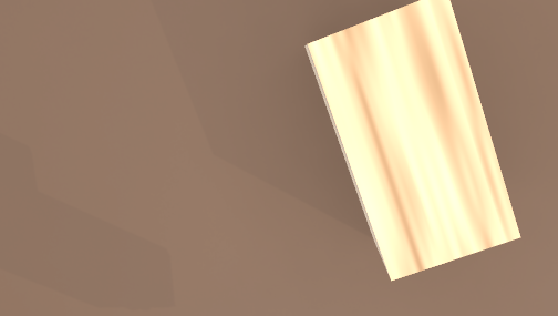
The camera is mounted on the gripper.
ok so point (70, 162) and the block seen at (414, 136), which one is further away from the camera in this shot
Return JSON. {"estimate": "point (70, 162)"}
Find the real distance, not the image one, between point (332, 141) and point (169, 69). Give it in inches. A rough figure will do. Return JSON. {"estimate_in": 2}
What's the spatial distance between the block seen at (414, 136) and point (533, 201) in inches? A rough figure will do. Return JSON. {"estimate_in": 2}
